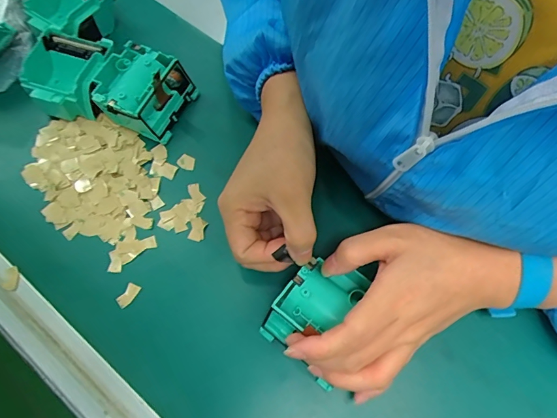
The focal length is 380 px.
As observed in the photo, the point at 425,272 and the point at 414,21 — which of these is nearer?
the point at 414,21

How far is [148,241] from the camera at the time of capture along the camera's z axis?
33.9cm

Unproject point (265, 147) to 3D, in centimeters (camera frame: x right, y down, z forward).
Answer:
(-1.0, -4.5, 28.4)

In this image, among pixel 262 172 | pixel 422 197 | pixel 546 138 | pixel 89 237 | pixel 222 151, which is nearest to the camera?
pixel 546 138

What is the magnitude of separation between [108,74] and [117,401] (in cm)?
28.4

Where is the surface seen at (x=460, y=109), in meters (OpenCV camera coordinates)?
(0.101, -0.055, 0.214)

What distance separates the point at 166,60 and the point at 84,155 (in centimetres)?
11.7

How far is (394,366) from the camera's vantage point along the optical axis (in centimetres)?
25.4

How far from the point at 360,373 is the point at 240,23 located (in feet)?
0.933

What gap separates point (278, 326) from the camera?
0.294 meters

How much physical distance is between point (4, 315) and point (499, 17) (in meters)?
0.400

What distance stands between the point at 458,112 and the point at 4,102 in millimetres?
400

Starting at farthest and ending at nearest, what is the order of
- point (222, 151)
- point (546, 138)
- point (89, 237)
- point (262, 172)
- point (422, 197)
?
point (222, 151), point (89, 237), point (262, 172), point (422, 197), point (546, 138)

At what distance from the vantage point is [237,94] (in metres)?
0.356

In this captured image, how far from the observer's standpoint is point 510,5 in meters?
0.181

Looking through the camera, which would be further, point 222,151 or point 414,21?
point 222,151

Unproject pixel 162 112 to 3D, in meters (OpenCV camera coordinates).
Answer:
(-0.111, -0.092, 0.367)

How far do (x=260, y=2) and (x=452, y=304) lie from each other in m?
0.282

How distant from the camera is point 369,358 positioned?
25.0cm

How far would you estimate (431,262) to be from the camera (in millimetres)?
257

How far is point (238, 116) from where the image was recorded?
0.399m

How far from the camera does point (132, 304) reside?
12.63 inches

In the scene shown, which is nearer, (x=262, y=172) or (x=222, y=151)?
(x=262, y=172)
